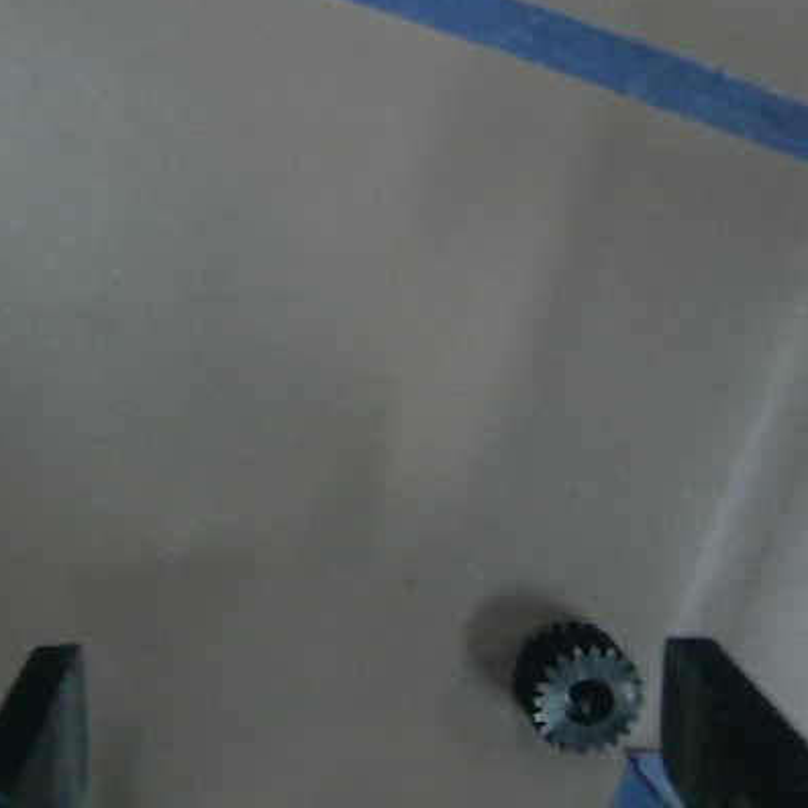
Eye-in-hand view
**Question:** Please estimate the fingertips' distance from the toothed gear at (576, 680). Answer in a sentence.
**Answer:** The gap between the jaw tips and the toothed gear at (576, 680) is about 1.7 inches.

